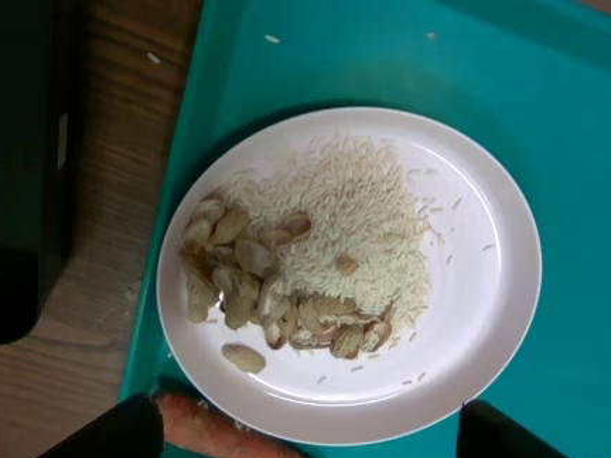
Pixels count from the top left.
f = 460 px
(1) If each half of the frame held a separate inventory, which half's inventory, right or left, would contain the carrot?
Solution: left
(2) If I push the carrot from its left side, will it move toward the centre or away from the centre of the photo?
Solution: toward the centre
